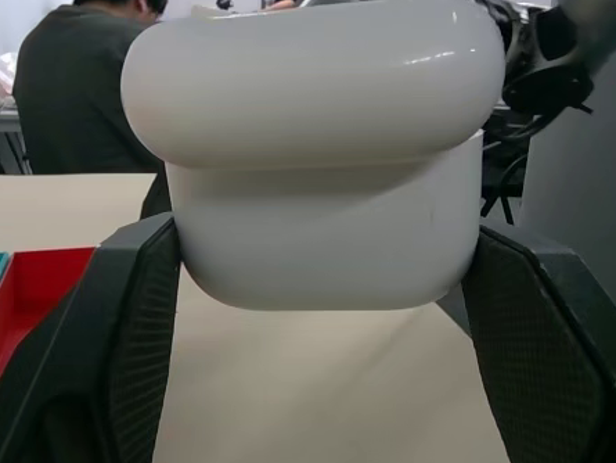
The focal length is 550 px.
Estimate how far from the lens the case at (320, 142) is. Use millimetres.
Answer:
The depth of the case at (320, 142) is 75 mm.
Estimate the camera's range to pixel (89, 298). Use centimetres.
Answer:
The distance from the camera to pixel (89, 298) is 6.8 cm.
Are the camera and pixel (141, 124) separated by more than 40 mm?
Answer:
yep
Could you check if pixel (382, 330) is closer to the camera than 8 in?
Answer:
nope
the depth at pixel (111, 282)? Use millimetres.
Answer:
From the lens, pixel (111, 282) is about 72 mm away.
